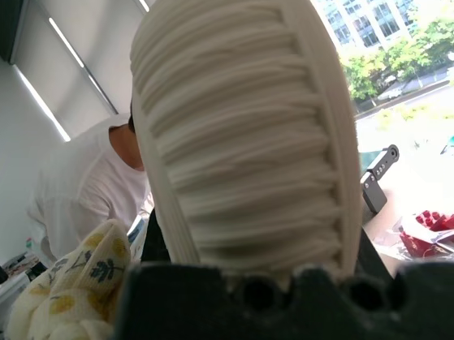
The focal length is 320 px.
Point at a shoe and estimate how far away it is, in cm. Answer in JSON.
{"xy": [244, 109], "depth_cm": 7.5}
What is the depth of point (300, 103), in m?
0.074
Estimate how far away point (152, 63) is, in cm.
8.8
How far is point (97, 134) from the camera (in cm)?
93.7
